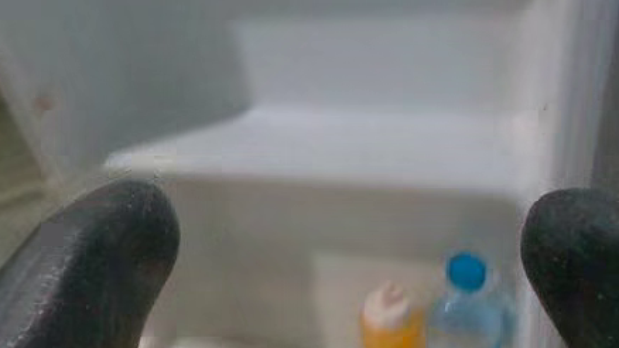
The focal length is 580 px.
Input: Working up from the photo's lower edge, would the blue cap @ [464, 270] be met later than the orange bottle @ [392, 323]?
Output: Yes.
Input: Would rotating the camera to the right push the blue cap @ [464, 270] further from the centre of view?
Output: No.
